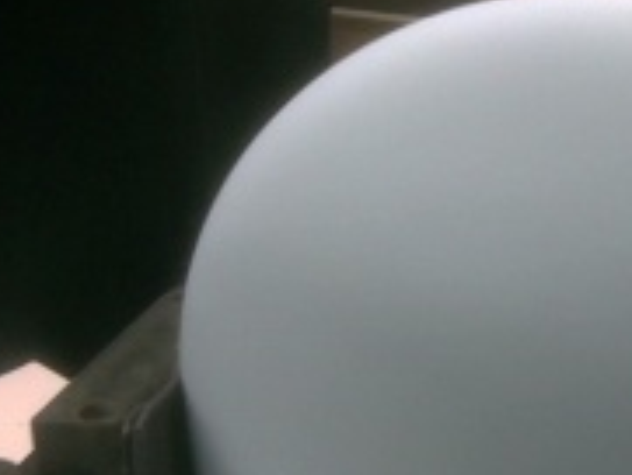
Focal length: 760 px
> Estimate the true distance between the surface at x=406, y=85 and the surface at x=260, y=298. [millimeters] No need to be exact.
Approx. 23 mm
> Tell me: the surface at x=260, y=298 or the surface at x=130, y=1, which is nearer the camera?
The surface at x=260, y=298
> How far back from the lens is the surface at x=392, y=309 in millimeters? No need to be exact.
Approx. 63 mm
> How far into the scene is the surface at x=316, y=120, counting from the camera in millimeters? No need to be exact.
Approx. 72 mm
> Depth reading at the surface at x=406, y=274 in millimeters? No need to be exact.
Approx. 62 mm
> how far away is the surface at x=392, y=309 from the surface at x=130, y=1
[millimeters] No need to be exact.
Approx. 1312 mm
